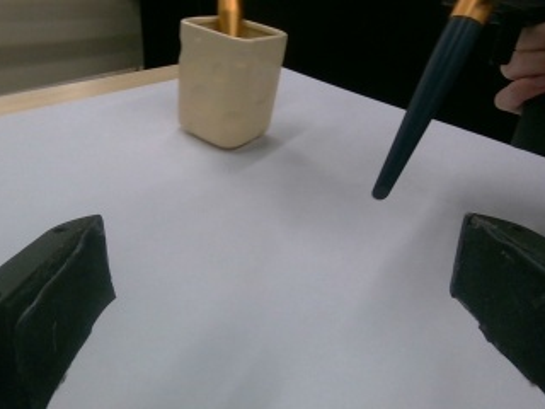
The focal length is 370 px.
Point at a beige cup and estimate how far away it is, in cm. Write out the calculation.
Position in the image: (230, 65)
Endpoints: (221, 147), (233, 39)
Apparent size = sqrt((233 - 221)^2 + (147 - 39)^2) = 109 px
Actual size: about 10.1 cm
Distance from the camera = focal length * actual size / apparent size = 370 * 10.1 / 109 = 34.3 cm
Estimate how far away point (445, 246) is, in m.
0.300
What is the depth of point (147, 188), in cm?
30.5
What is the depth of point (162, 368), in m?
0.185
